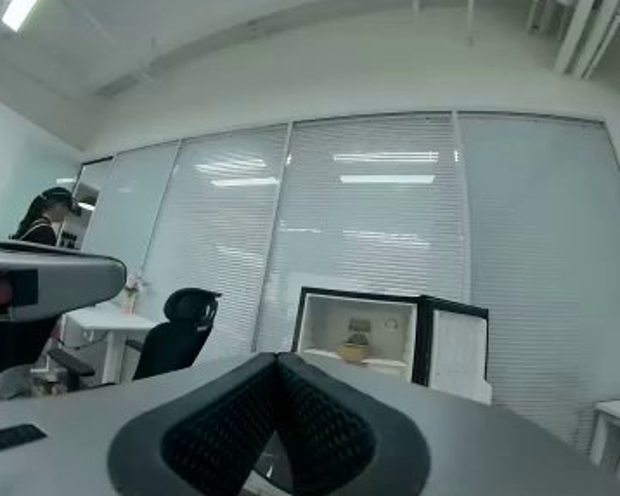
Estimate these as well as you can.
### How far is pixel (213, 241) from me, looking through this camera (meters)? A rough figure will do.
1.78

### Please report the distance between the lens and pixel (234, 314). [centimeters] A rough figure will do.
161

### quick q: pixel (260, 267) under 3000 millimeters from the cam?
yep

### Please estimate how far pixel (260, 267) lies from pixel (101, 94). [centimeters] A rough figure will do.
392

